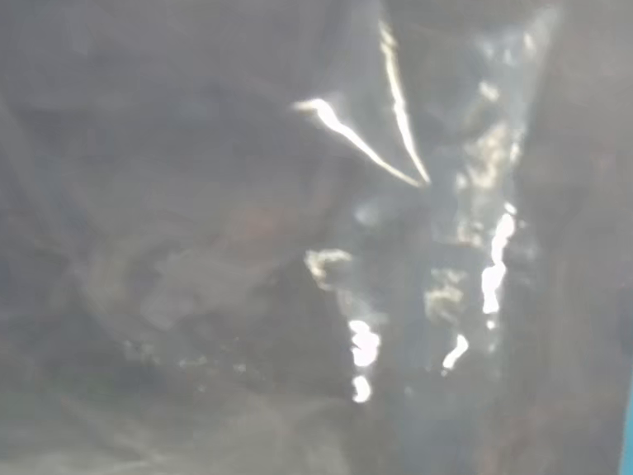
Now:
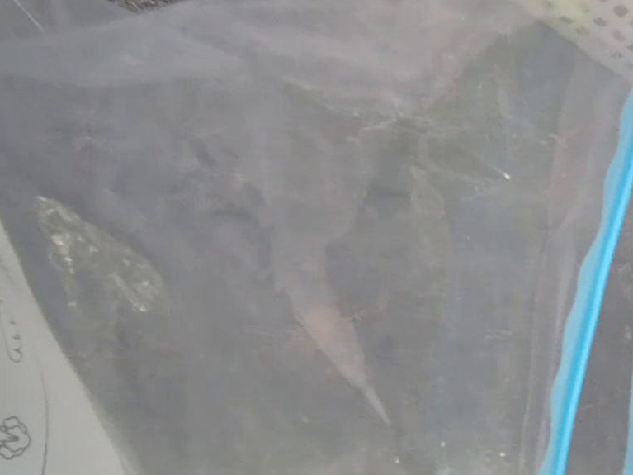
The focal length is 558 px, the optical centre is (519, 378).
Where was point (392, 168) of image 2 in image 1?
[340, 11]
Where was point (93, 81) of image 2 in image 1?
out of view
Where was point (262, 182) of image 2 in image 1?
[162, 17]
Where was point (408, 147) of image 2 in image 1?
out of view
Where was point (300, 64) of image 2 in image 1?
out of view
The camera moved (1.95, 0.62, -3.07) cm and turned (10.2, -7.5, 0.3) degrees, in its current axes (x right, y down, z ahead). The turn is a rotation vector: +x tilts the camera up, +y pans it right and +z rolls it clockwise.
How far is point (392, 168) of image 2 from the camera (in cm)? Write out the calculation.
Same point in image 1: (340, 11)
Lens distortion: small, but non-square pixels can throw off triangulation
Depth by eye ≈ 22.7 cm
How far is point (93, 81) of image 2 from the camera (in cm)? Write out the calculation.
Same point in image 1: out of view, so can't triangulate
Depth by eye ≈ 17.4 cm
